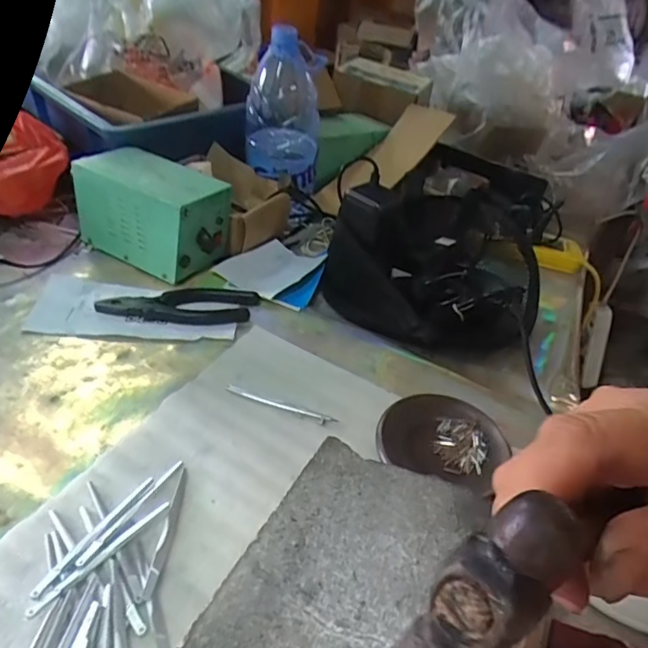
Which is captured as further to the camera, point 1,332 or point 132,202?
point 132,202

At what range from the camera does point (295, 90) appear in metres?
0.696

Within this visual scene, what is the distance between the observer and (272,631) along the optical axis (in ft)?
0.929

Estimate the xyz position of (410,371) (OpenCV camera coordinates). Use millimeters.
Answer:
(90, 49, 549)

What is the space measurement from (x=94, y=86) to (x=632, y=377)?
4.582ft

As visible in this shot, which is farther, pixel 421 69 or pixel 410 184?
pixel 421 69

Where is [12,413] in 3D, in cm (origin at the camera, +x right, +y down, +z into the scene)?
(-26.6, 7.6, 44.6)

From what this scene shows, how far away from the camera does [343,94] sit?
39.91 inches

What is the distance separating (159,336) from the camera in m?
0.543

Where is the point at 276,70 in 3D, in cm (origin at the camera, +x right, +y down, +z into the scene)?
(-6.3, -33.4, 68.8)

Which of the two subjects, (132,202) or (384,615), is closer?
(384,615)

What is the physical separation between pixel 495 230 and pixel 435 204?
10.1 centimetres

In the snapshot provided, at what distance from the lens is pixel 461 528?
1.141ft

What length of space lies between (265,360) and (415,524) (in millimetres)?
238

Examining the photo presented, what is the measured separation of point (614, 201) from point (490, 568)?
35.97 inches

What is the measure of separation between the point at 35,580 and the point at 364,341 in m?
0.361

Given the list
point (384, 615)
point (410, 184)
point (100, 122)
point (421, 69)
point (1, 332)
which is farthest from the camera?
point (421, 69)

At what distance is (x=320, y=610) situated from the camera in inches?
11.62

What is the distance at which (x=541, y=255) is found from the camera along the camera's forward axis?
2.461 feet

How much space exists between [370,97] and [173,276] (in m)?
0.622

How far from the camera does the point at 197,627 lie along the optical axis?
0.920 feet

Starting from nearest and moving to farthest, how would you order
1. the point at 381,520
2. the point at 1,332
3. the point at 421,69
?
the point at 381,520
the point at 1,332
the point at 421,69

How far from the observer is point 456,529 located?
0.345m
